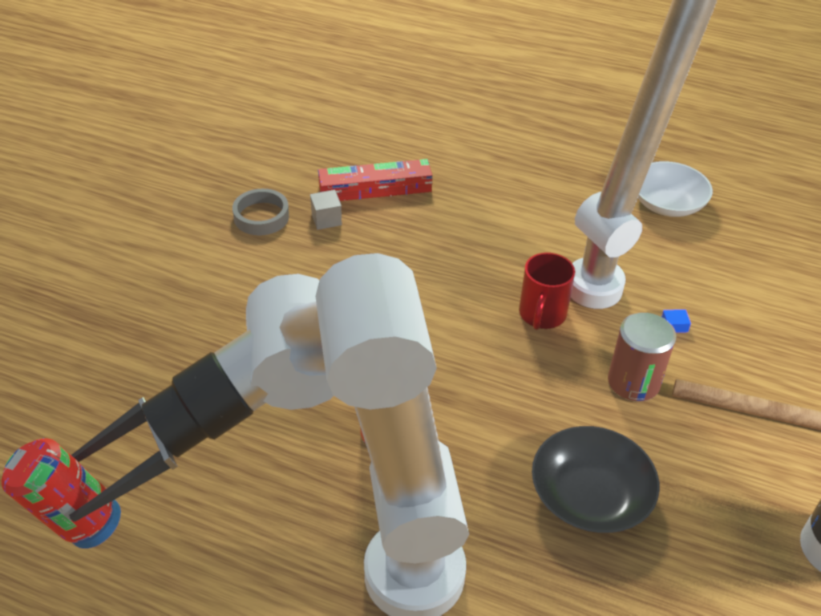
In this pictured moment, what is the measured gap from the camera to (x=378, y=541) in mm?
1122

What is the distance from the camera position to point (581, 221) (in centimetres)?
137.8

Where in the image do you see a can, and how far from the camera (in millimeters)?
(641, 356), 1253 millimeters

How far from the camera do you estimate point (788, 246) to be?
155.7 centimetres

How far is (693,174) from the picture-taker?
1.64 meters

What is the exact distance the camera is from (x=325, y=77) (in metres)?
1.89

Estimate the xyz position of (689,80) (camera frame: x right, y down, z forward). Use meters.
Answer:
(0.560, -0.457, 1.903)

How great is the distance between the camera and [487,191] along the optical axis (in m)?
1.64

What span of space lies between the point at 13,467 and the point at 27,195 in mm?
869

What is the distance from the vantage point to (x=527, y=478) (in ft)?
4.03

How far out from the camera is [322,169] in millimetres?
1617

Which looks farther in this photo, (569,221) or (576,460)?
(569,221)

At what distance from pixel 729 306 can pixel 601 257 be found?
0.23 m

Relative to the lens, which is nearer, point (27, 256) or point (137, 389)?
point (137, 389)

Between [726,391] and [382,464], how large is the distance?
611mm

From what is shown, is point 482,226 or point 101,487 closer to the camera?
point 101,487

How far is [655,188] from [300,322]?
3.212ft

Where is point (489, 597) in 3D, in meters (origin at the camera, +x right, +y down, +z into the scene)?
(0.093, 0.340, 1.112)
